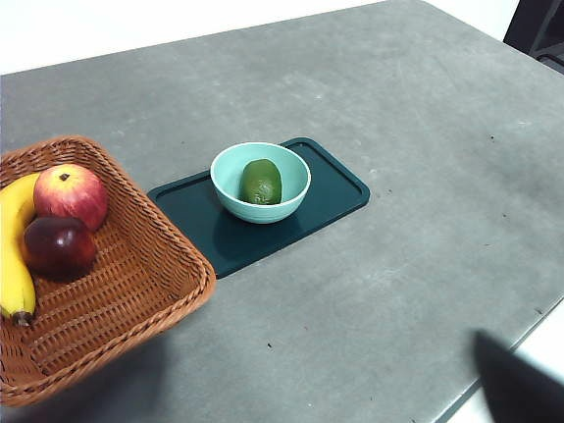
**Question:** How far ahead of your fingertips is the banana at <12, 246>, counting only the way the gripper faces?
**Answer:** 295 millimetres along the approach axis.

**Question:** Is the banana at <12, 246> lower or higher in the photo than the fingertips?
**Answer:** In the photo, the banana at <12, 246> appears higher than the fingertips.

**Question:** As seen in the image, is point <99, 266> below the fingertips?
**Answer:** Nope.

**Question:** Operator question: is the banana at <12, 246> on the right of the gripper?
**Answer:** nope

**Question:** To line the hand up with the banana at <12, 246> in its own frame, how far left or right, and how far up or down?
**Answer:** The gripper should go 299 millimetres left and 90 millimetres down.

